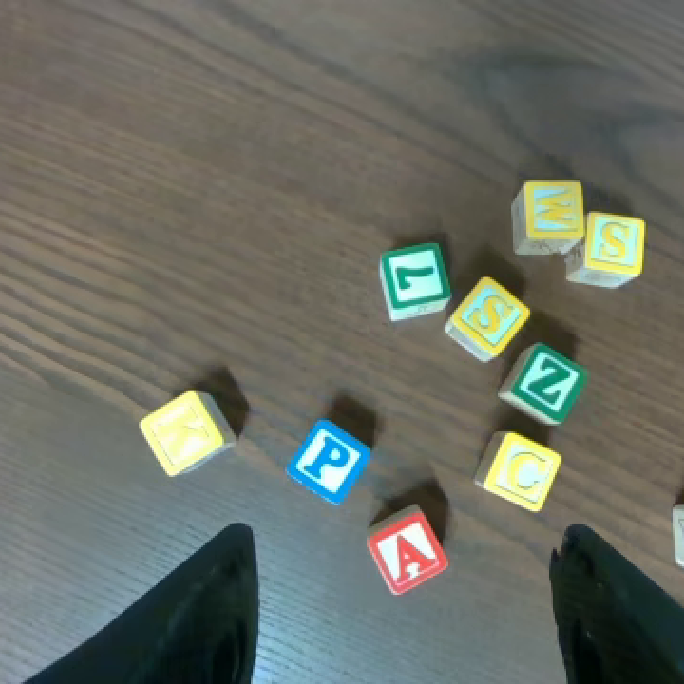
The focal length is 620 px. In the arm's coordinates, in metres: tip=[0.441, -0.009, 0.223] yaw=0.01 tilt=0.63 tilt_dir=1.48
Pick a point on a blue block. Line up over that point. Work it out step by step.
Blue block: at (327, 466)
Going straight down, the gripper lands at: (365, 482)
Gap right in the image ≈ -0.019 m
Gap up in the image ≈ 0.009 m
Image right, in the arm's axes = (cos(yaw), sin(yaw)) = (cos(0.01), sin(0.01)) = (1.000, 0.010)
Image up, in the arm's axes = (-sin(yaw), cos(yaw)) = (-0.010, 1.000)
Move = gap right × image right + gap up × image up = -0.019 × (1.000, 0.010) + 0.009 × (-0.010, 1.000) = (-0.019, 0.009) m
New position = tip + move = (0.441, -0.009) + (-0.019, 0.009) = (0.422, 0.000) m
Length of the move = √((-0.019)² + 0.009²) = 0.021 m
Lined up before moving (within 0.02 m)? 0.021 ≥ 0.02, so no
